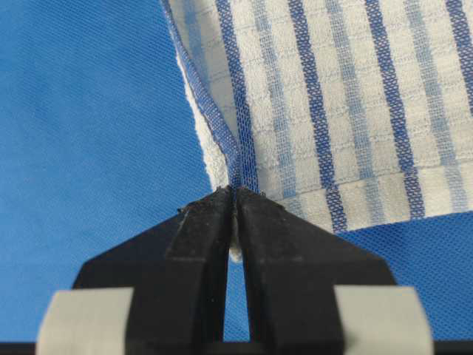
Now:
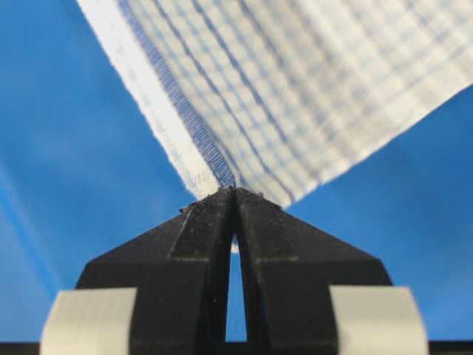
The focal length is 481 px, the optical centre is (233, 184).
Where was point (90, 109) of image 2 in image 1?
out of view
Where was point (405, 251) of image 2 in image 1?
out of view
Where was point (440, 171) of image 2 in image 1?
out of view
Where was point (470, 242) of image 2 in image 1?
out of view
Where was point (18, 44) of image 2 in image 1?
out of view
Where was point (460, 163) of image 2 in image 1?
out of view
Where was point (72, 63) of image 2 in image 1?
out of view
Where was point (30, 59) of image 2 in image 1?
out of view
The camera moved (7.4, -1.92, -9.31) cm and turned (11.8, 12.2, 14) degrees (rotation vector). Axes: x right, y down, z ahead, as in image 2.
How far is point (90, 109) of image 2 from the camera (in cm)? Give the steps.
Same point in image 1: out of view, so can't triangulate
Depth ≈ 29.5 cm
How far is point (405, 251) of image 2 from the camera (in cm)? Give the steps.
Same point in image 1: out of view, so can't triangulate
Depth ≈ 26.1 cm
